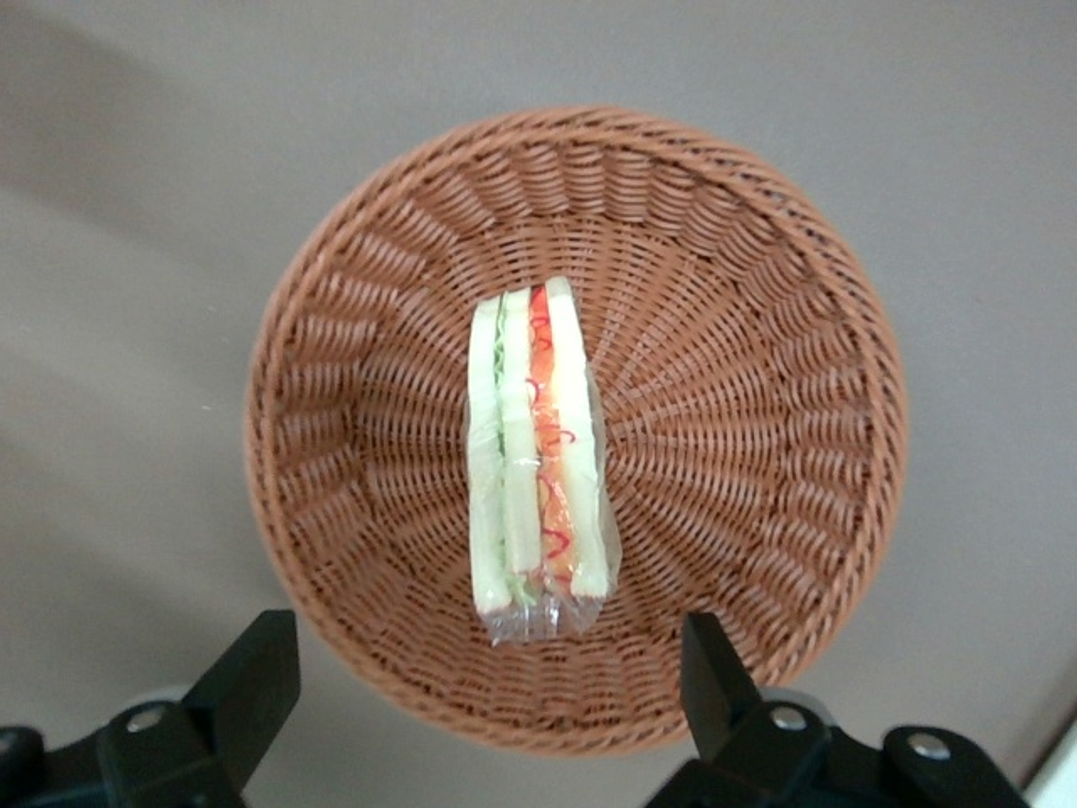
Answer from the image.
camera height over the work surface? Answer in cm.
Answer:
33.8
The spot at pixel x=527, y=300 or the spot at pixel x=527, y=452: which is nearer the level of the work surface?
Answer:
spot at pixel x=527, y=300
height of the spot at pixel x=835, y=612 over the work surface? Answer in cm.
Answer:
5.8
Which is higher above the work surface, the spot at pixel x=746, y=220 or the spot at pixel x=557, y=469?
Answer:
spot at pixel x=557, y=469
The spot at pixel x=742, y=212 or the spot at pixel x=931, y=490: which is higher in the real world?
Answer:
spot at pixel x=742, y=212
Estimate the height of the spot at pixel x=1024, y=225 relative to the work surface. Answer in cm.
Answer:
0.0
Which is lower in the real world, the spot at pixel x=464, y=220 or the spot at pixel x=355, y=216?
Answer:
spot at pixel x=464, y=220
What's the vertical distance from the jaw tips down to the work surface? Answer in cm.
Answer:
18.4
